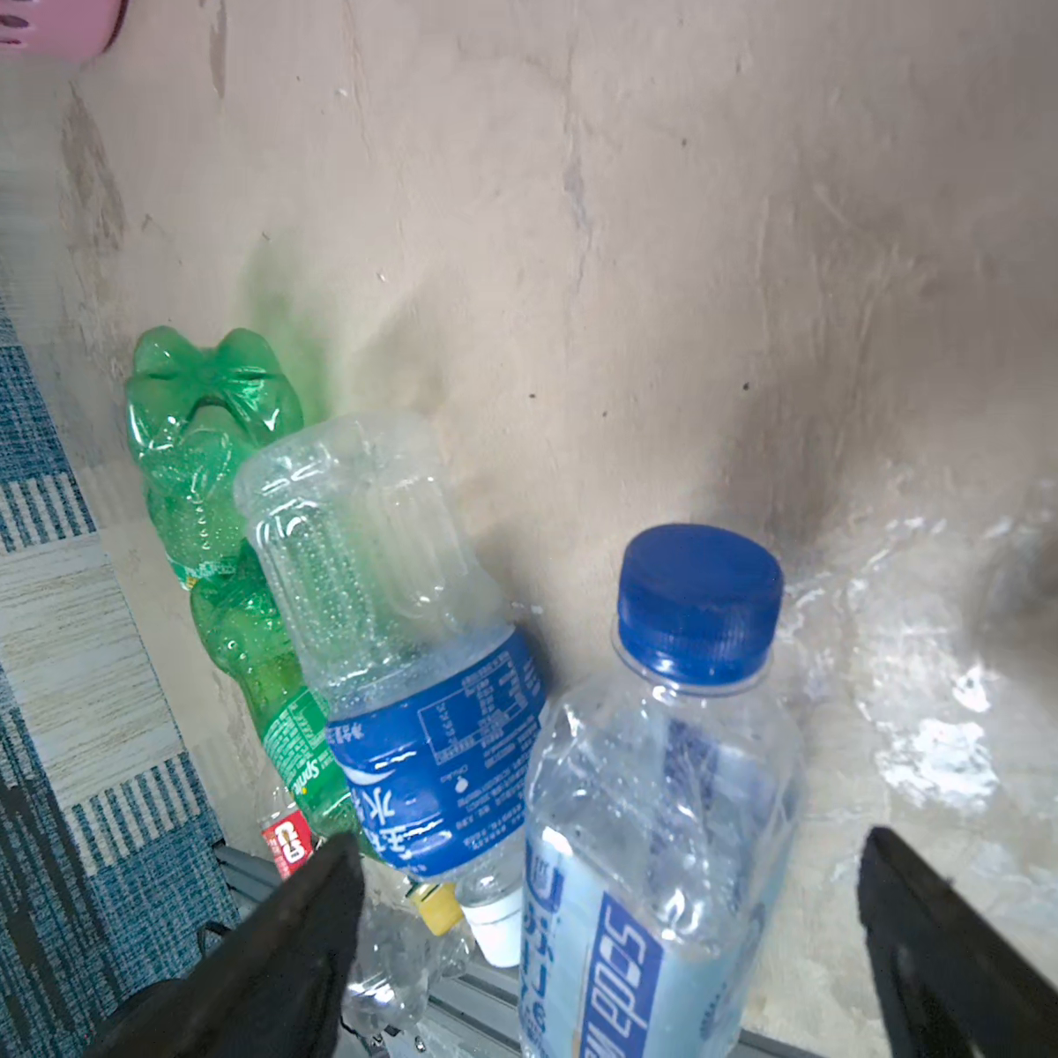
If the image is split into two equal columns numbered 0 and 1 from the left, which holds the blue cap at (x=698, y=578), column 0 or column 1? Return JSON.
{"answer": "column 1"}
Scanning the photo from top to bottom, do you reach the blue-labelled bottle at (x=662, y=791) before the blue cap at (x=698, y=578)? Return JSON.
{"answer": "no"}
